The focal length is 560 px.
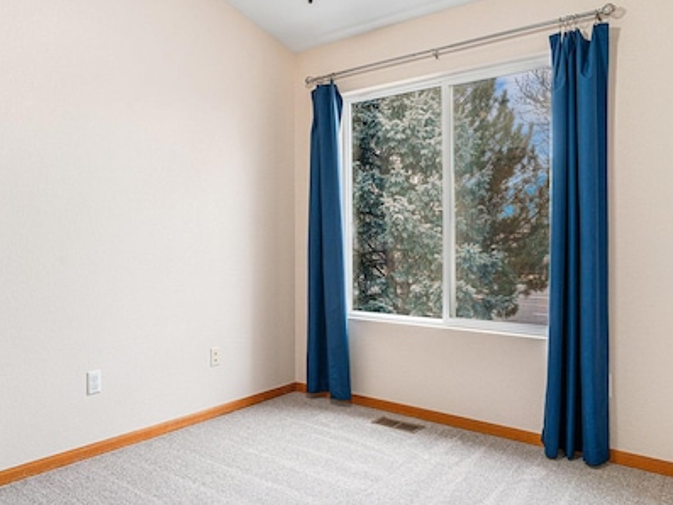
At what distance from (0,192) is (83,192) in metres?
0.41

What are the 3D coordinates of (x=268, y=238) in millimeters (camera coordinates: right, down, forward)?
(-488, -103, 3985)

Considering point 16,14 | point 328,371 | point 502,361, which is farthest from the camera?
point 328,371

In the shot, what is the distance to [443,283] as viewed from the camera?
11.6 ft

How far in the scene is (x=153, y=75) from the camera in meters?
3.16

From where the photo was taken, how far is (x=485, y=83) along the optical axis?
3.39 meters

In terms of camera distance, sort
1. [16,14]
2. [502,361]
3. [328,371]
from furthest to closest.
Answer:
[328,371] > [502,361] > [16,14]

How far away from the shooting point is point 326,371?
4.00 m

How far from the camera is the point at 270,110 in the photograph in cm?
398

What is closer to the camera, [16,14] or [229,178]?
[16,14]

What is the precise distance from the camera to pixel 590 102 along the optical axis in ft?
9.33

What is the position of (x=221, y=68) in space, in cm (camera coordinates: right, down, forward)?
(-75, -119, 358)

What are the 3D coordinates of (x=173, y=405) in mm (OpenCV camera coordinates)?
(-971, 913, 3293)

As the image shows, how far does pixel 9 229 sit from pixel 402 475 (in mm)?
2189

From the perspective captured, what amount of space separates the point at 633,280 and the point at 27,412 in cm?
300

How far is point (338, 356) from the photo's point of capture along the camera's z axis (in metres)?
3.81

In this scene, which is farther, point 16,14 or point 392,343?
point 392,343

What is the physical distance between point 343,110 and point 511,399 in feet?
7.11

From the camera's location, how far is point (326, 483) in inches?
102

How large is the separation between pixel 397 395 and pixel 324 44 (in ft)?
8.10

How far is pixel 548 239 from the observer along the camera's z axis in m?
3.20

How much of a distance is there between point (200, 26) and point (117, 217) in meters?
1.34

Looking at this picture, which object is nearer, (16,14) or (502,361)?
(16,14)
